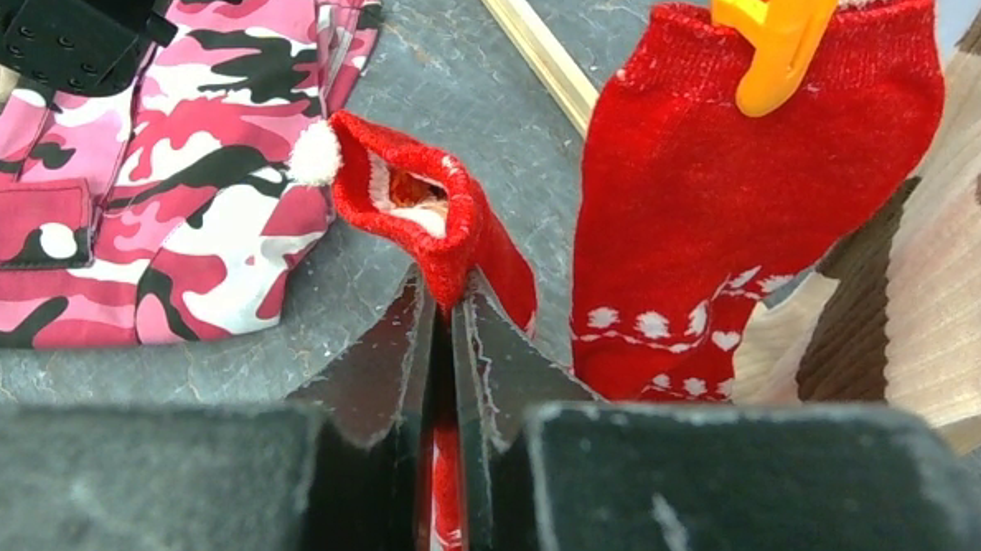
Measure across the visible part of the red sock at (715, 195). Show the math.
Physical size ≈ 7.0 cm
Edge pixels: (584, 195), (889, 195)
Apparent size = 889 − 584 = 305 px
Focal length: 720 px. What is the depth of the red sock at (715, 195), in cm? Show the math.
Depth = focal length × physical size / apparent size = 720 × 7.0 / 305 = 16.5 cm
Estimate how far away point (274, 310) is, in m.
0.442
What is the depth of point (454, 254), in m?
0.116
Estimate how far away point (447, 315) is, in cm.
11.9
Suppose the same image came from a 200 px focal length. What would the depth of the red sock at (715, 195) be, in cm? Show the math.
Depth = focal length × physical size / apparent size = 200 × 7.0 / 305 = 4.6 cm
